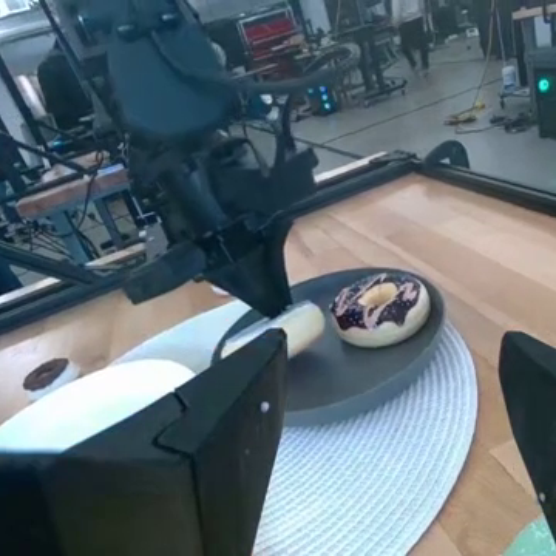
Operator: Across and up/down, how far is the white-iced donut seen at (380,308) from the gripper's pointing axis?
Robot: 1.2 cm right; 10.5 cm down
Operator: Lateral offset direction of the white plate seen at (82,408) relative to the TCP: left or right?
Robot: left
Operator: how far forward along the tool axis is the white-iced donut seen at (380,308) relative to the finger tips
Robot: 26.2 cm
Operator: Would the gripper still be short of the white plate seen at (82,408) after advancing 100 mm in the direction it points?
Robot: yes
